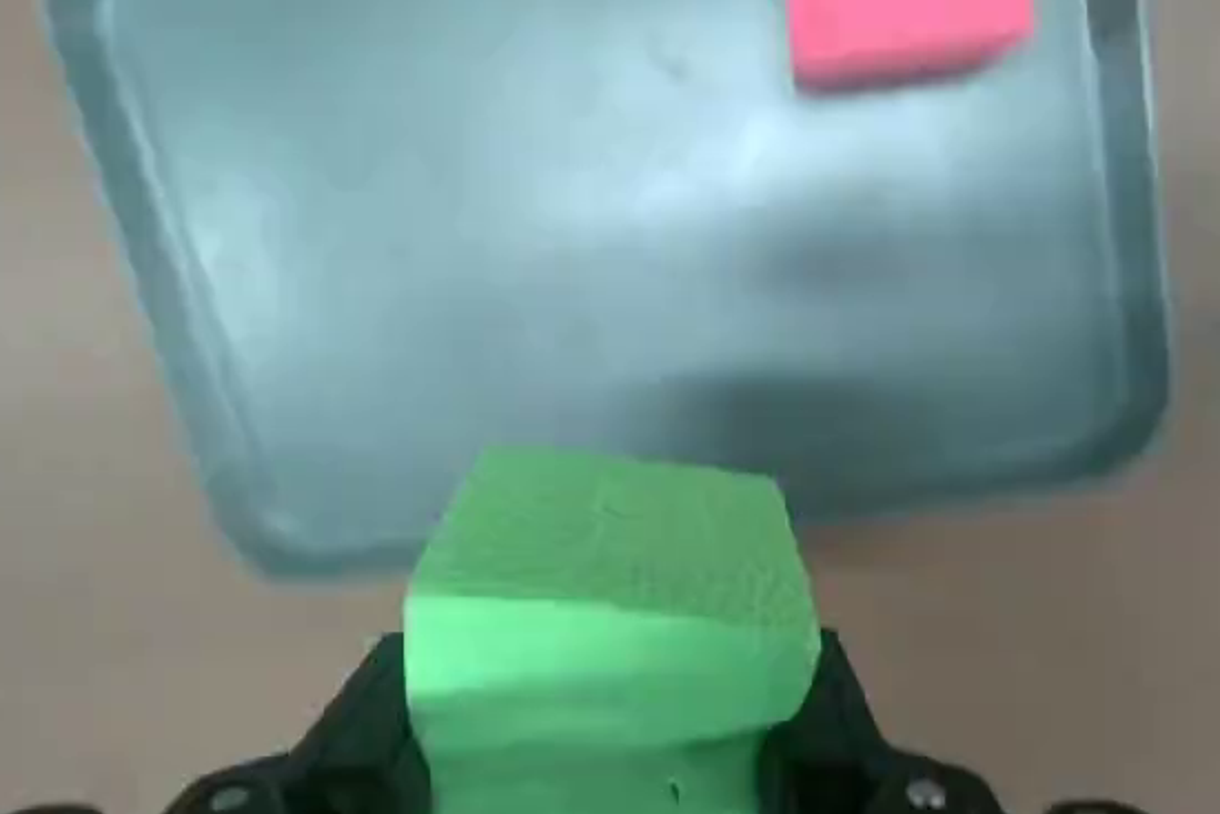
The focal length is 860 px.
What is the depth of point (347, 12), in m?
0.292
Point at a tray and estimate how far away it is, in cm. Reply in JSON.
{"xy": [471, 171], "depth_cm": 29.7}
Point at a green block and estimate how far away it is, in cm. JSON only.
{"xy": [613, 628], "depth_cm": 11.2}
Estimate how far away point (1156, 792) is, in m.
0.309
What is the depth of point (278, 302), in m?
0.322
